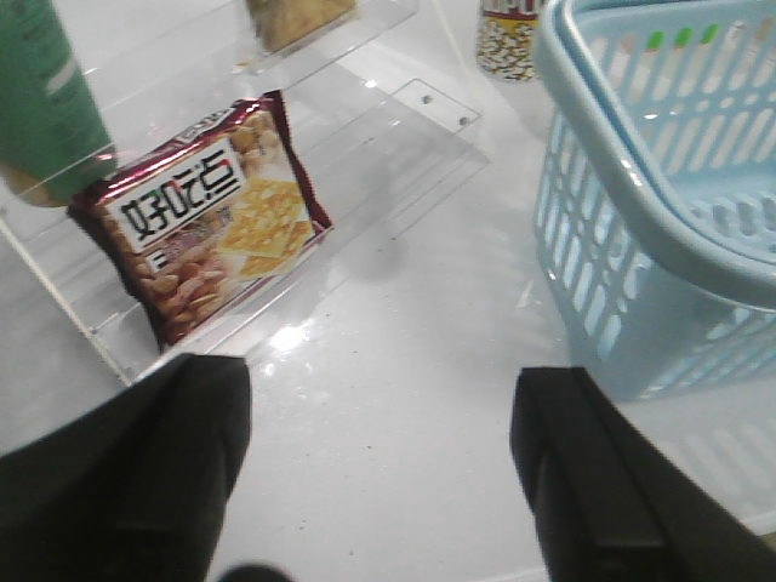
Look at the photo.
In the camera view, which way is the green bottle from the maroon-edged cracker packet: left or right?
left
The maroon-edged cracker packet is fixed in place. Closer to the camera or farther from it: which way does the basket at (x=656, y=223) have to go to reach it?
farther
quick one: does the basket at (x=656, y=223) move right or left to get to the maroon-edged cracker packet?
left
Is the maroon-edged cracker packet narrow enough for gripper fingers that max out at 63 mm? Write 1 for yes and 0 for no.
0
